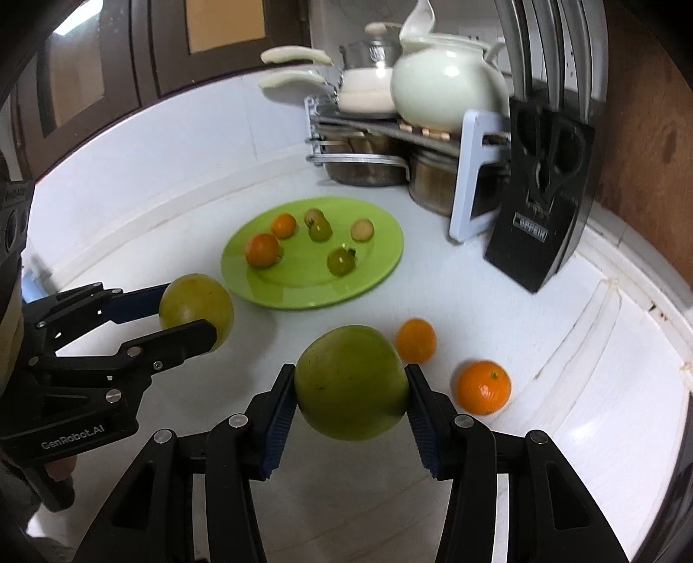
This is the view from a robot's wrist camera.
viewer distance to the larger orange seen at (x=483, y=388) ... 6.2 in
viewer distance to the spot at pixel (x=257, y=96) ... 15.7 in
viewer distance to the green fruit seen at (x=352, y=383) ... 3.5 in
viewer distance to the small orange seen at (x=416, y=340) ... 7.7 in
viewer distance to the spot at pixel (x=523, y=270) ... 9.8 in
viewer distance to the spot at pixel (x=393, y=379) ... 3.7 in
